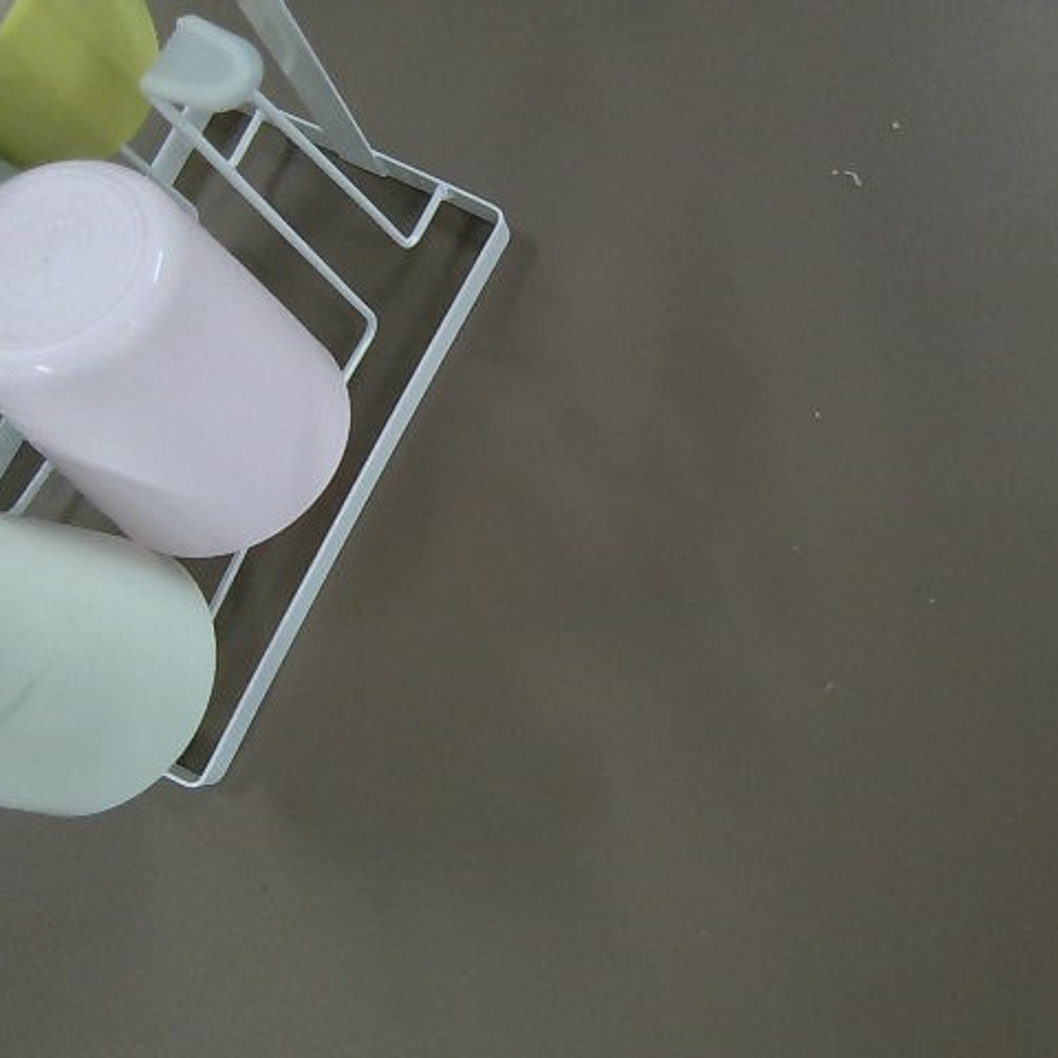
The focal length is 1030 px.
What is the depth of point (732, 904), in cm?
33.8
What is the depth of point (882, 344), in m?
0.368
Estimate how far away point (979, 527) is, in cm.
35.5
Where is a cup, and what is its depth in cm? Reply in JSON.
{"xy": [117, 336], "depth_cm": 21.3}
